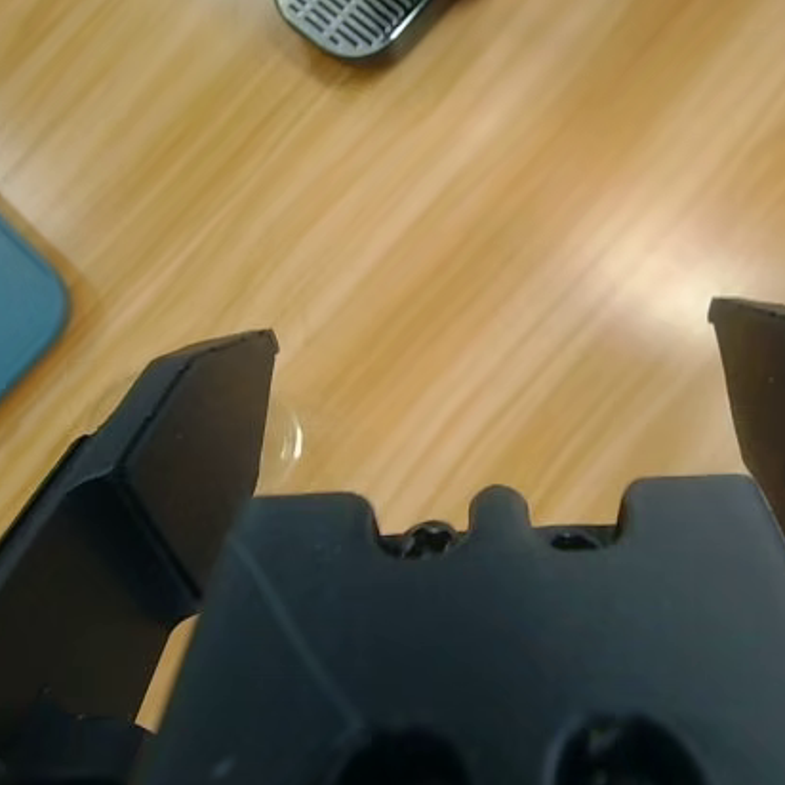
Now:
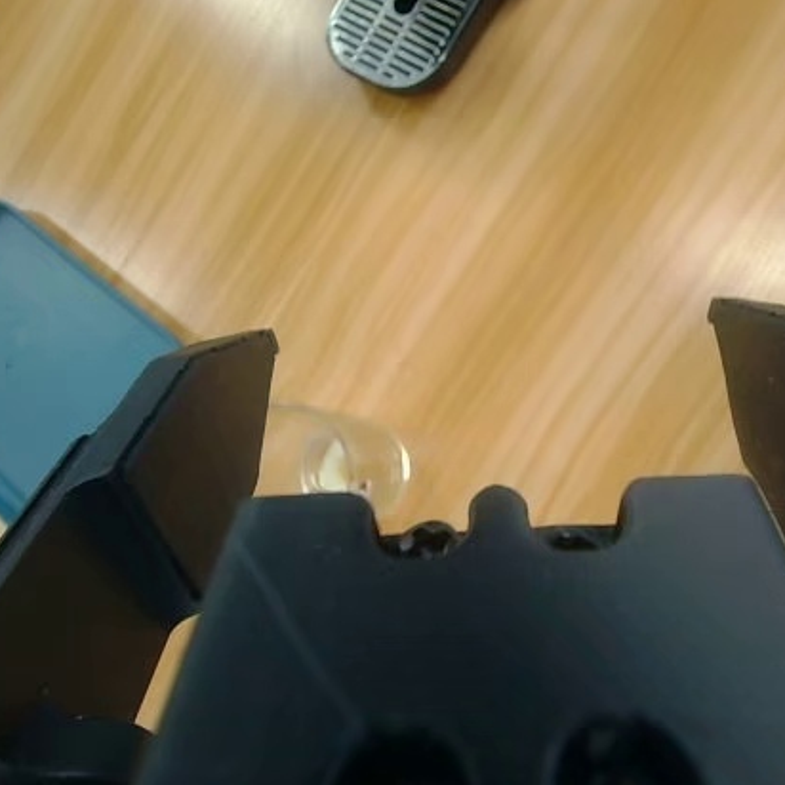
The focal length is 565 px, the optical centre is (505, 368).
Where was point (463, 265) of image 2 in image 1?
[385, 249]
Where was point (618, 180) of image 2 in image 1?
[545, 195]
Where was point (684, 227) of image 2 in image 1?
[598, 252]
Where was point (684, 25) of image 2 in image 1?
[627, 63]
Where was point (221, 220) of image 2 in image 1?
[126, 152]
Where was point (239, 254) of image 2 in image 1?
[141, 193]
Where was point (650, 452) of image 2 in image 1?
[537, 455]
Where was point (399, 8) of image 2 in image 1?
out of view
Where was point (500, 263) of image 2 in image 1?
[421, 254]
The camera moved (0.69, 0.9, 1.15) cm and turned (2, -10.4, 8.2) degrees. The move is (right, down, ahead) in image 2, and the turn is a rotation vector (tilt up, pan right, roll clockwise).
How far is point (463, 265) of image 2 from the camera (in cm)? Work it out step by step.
Same point in image 1: (385, 249)
Lens distortion: small
Corrected for the turn = (385, 249) rotated by (-2, 10.4, -8.2) degrees = (476, 283)
Shift in y = 283 - 265 = 18 px
Pixels from centre = 283 - 368 = -85 px
Depth = (focal length × move down - pixels from centre × move ahead) / shift = (565 × 0.9 - (-85) × 1.15) / 18 = (508.5 - (-97.75)) / 18 = 606.25 / 18 = 33.7 cm
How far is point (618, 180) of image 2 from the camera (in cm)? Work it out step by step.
Same point in image 1: (545, 195)
Lens distortion: small
Corrected for the turn = (545, 195) rotated by (-2, 10.4, -8.2) degrees = (625, 201)
Shift in y = 201 - 180 = 21 px
Pixels from centre = 201 - 368 = -167 px
Depth = (focal length × move down - pixels from centre × move ahead) / shift = (565 × 0.9 - (-167) × 1.15) / 21 = (508.5 - (-192.05)) / 21 = 700.55 / 21 = 33.4 cm
